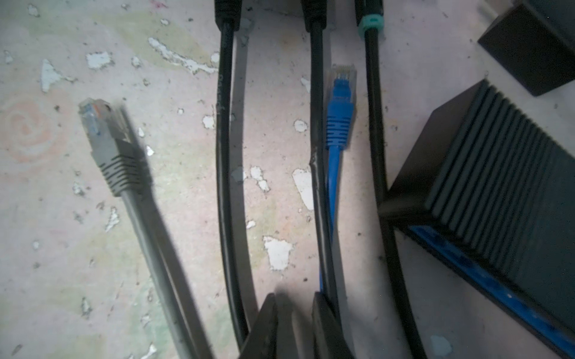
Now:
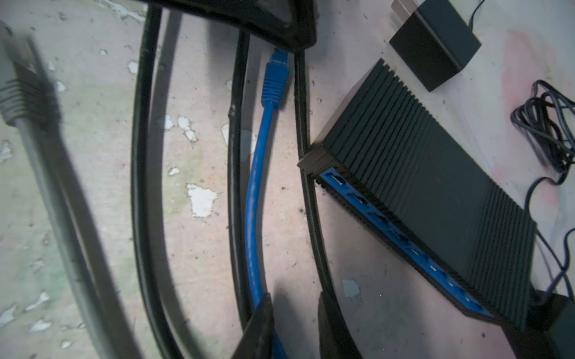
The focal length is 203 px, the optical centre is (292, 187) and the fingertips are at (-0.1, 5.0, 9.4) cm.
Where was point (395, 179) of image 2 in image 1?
[513, 237]
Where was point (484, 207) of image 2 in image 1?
out of view
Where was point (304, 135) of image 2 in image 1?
[383, 178]
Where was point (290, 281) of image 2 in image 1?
[372, 336]
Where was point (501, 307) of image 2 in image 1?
out of view
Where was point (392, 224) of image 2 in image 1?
[507, 290]
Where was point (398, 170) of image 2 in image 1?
[516, 224]
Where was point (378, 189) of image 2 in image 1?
[492, 253]
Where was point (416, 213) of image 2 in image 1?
[544, 279]
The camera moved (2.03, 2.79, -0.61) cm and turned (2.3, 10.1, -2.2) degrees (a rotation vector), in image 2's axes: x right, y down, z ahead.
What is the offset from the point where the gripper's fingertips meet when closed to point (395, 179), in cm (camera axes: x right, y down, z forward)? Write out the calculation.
Match in image 1: (513, 237)
Lens distortion: small
Corrected for the turn = (513, 237) rotated by (-2.3, -10.1, 2.2) degrees = (447, 244)
Disparity in y = 244 - 179 = 65 px
Pixels from centre = 244 - 187 = 57 px
Depth = (focal length · move down - pixels from centre · move ahead) / disparity = (203 · 2.79 - 57 · (-0.61)) / 65 = (566.37 - (-34.77)) / 65 = 601.14 / 65 = 9.2 cm
Right of the camera = (x - centre x) · depth / focal length = (395 - 292) · 9.2 / 203 = 4.7 cm
Down from the camera = (y - centre y) · depth / focal length = (179 - 187) · 9.2 / 203 = -0.4 cm
From the fingertips = (right, down, depth) - fingertips = (4.7, -0.4, 9.2) - (-0.1, 5.0, 9.4) = (4.8, -5.4, -0.2) cm
Between the fingers? no
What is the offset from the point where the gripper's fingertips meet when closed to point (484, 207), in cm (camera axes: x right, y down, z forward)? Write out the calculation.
Match in image 1: out of view, so can't triangulate
Estimated depth ≈ 11.6 cm
Right of the camera = (x - centre x) · depth / focal length = (484 - 292) · 11.6 / 203 = 11.0 cm
Down from the camera = (y - centre y) · depth / focal length = (207 - 187) · 11.6 / 203 = 1.1 cm
From the fingertips = (right, down, depth) - fingertips = (11.0, 1.1, 11.6) - (-0.1, 5.0, 9.4) = (11.1, -3.9, 2.2) cm
Between the fingers? no
